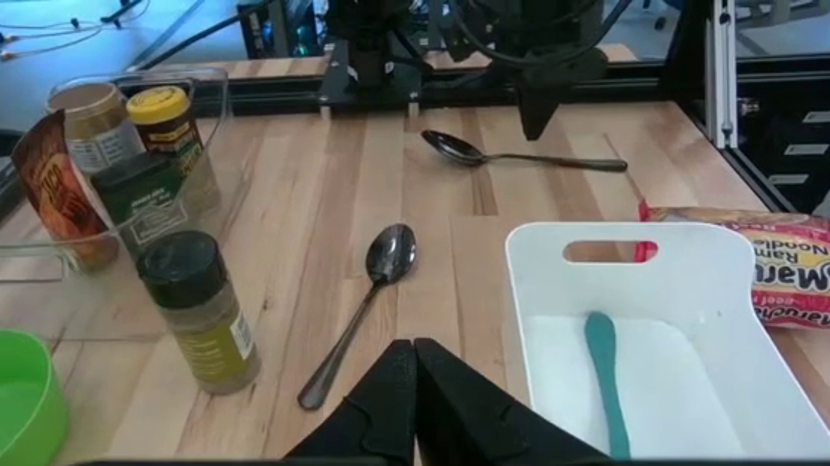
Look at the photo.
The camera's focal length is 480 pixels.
### Measure how far the tan-lidded can @ column 100, row 134 sits above or below the gripper's centerline in the wrist view.
(A) down 0.027m
(B) up 0.027m
(B) up 0.027m

### Measure how far the yellow lid @ column 157, row 104 sits above or below the gripper's centerline in the wrist view.
(A) up 0.051m
(B) down 0.051m
(A) up 0.051m

### How far apart sideways are the gripper tips and the packet @ column 799, row 243, and in what direction?
(A) left 0.271m
(B) right 0.271m
(B) right 0.271m

### Distance the end effector must still advance to come level with the tan-lidded can @ column 100, row 134?
(A) 0.509m
(B) 0.319m
(B) 0.319m

### Do you need to move left to be aligned with the yellow lid @ column 157, row 104?
(A) Yes
(B) No
(A) Yes

### How much does the wrist need to advance for the fingertips to be even with the yellow lid @ column 157, row 104?
(A) 0.490m
(B) 0.317m
(B) 0.317m

### How far forward of the tool tip is the dark metal spoon @ column 392, row 252, along the tool axis?
(A) 0.108m
(B) 0.170m
(C) 0.426m
(D) 0.269m
(D) 0.269m

### If the hand keeps moving straight where it points, how far until the fingertips are level with the packet @ column 799, row 243?
(A) 0.099m
(B) 0.209m
(C) 0.144m
(B) 0.209m

